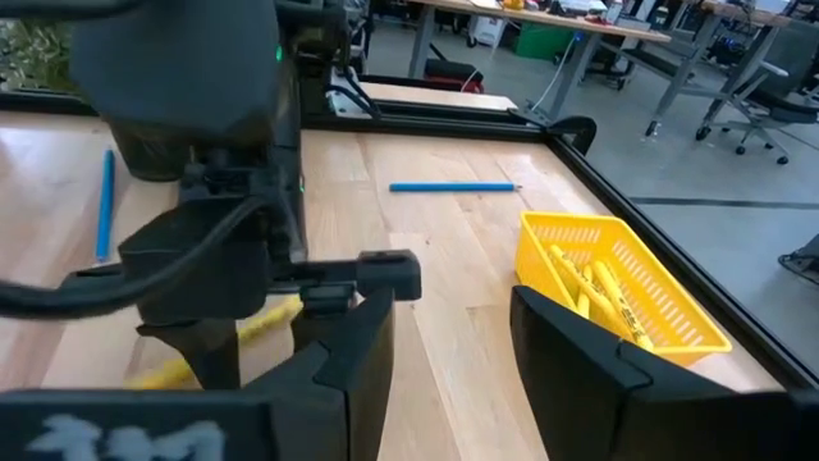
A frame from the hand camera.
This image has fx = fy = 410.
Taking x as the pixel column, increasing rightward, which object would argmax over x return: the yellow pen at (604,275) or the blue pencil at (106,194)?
the yellow pen
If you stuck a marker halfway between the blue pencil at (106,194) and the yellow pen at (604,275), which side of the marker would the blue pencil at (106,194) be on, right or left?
left
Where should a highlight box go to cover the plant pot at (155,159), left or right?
left
